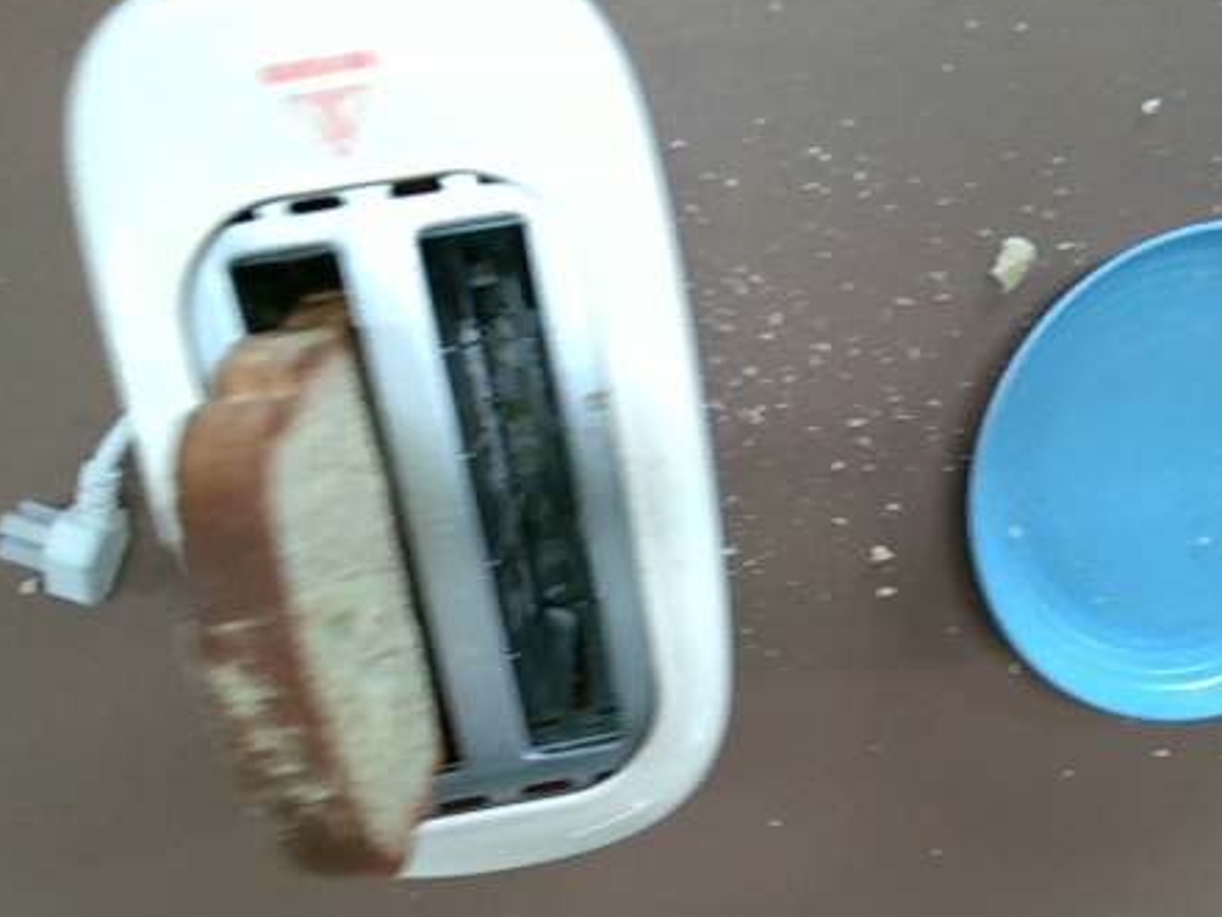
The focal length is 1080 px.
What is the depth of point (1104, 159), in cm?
40.0
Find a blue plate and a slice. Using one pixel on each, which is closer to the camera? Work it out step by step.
Blue plate: pixel (1217, 436), depth ≈ 43.1 cm
Slice: pixel (314, 652), depth ≈ 19.0 cm
Depths: 19.0 < 43.1
Closer to the camera: slice
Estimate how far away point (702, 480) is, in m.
0.263
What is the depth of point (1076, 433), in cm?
42.3
